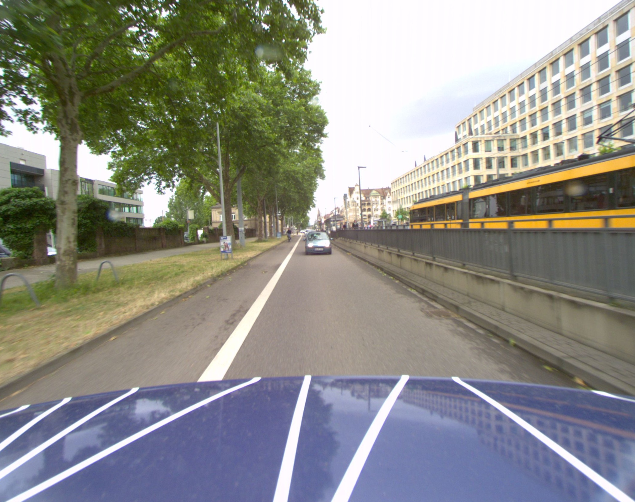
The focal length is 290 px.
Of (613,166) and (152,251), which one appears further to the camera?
(152,251)

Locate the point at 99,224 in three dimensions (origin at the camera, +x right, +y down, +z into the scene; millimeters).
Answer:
(-15513, -1902, 19799)

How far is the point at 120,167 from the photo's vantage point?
2397 centimetres

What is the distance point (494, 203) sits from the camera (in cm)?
2038

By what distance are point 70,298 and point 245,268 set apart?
6562mm

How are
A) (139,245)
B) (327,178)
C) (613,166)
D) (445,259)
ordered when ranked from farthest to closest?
(327,178)
(139,245)
(613,166)
(445,259)

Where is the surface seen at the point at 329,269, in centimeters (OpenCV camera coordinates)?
(46, 72, 1195)

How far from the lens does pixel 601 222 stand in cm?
1103

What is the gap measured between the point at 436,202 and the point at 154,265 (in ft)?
70.4

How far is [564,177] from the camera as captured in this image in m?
12.4

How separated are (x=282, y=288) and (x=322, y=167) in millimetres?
31827

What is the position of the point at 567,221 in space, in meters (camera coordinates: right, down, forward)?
(10.49, -1.27, 12.44)

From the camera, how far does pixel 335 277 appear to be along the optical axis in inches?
388

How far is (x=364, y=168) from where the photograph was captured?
56.1 feet

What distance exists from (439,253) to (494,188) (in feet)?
42.3

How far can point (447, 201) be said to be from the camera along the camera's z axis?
22591 mm

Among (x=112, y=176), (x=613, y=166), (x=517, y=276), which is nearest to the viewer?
(x=517, y=276)

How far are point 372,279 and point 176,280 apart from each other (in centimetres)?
658

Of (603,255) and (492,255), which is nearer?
(603,255)

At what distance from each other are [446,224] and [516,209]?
7.26 metres

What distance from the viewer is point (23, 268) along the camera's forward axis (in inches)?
577

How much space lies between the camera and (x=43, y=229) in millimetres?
15753
